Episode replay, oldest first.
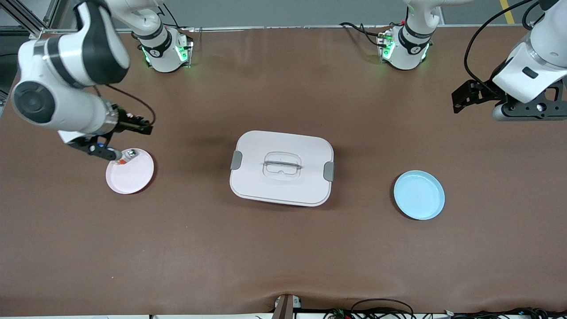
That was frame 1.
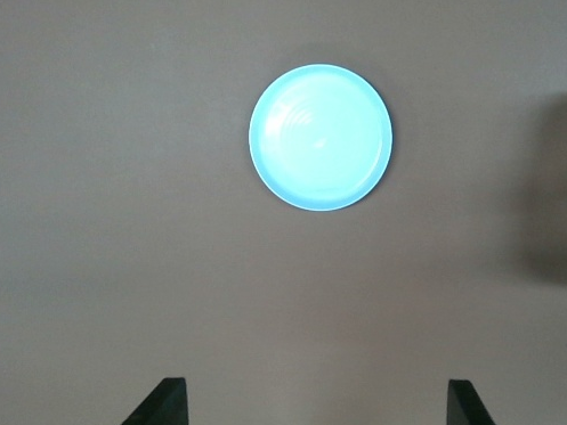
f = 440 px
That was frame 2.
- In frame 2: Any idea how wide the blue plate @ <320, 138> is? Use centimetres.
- The estimated width of the blue plate @ <320, 138> is 18.7 centimeters.
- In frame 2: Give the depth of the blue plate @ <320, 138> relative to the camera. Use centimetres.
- Seen from the camera, the blue plate @ <320, 138> lies at a depth of 58.1 centimeters.
